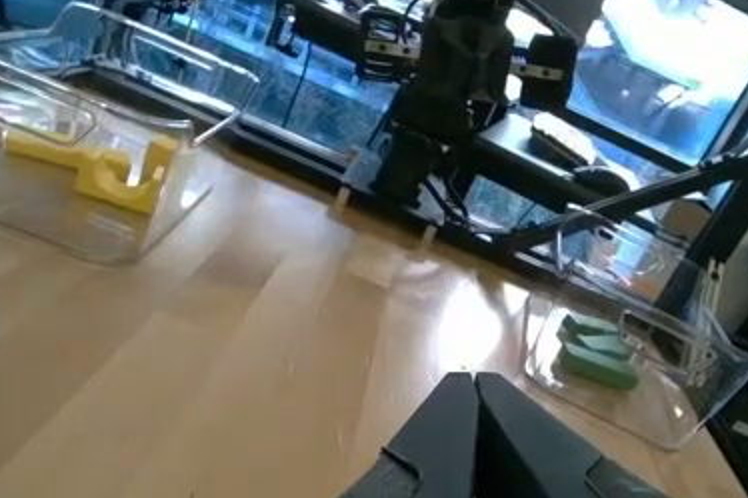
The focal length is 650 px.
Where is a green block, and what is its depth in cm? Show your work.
Position in the image: (583, 363)
Edge pixels: (561, 355), (637, 381)
Size in the image = sqrt((637 - 561)**2 + (381 - 355)**2) = 80 px
Physical size ~ 7.9 cm
Distance = focal length * physical size / size in the image = 650 * 7.9 / 80 = 64.2 cm
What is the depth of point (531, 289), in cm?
76.4
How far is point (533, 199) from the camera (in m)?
1.16
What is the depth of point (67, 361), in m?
0.34
